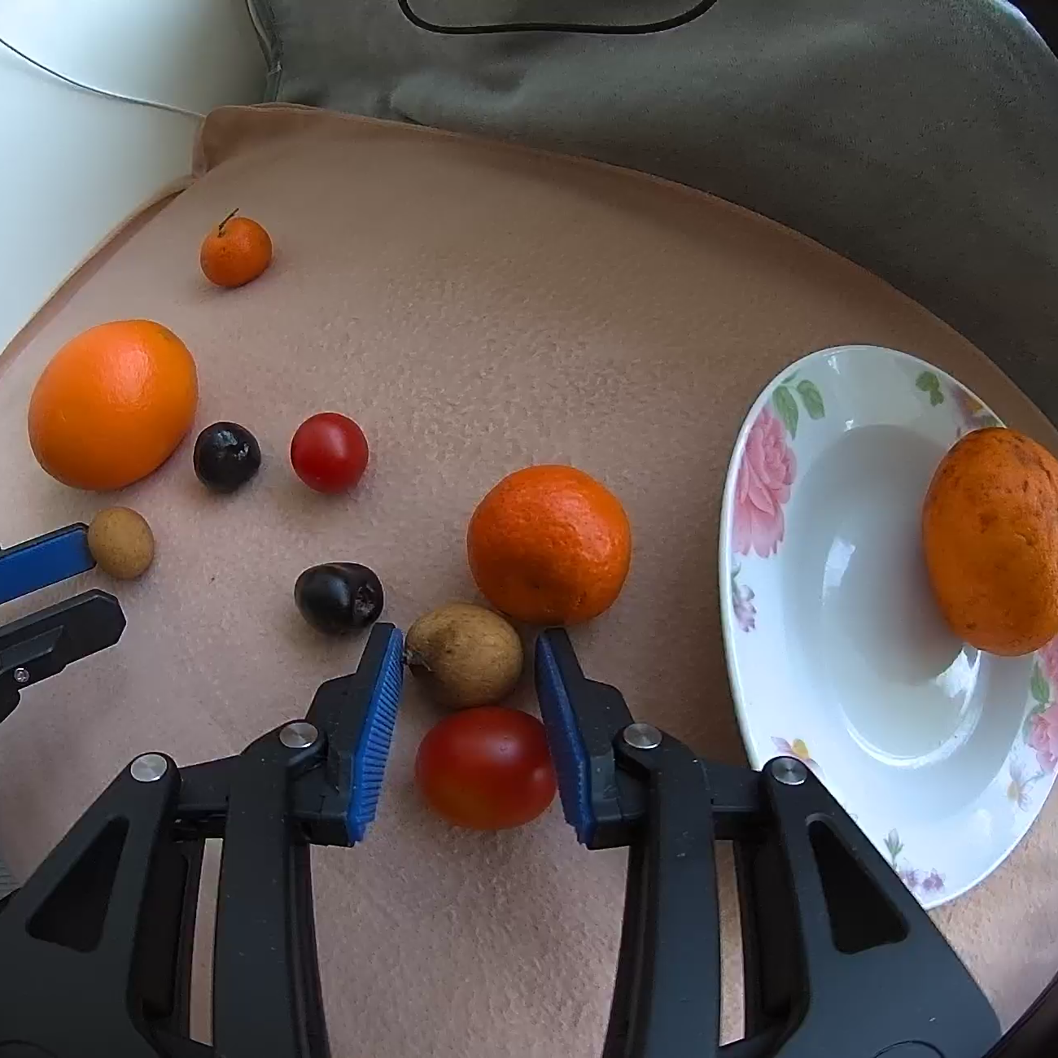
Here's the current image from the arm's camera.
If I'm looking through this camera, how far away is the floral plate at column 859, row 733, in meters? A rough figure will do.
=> 0.10 m
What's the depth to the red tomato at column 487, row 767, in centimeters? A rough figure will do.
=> 10 cm
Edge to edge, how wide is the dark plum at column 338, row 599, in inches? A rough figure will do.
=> 1 in
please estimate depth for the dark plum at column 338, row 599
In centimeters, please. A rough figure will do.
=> 12 cm
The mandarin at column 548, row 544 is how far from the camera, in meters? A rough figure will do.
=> 0.11 m
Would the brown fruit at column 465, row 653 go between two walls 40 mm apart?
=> yes
